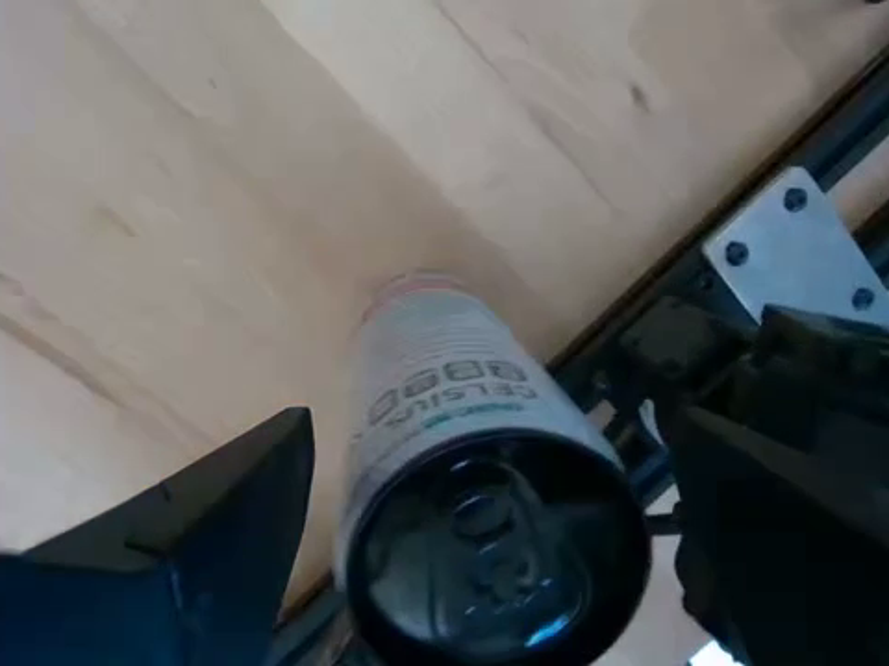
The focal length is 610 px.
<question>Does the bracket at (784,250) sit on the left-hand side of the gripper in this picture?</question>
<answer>Nope</answer>
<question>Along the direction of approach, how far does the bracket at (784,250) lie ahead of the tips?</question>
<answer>About 12.3 centimeters</answer>
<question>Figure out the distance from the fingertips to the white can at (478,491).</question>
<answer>About 1.4 centimeters</answer>
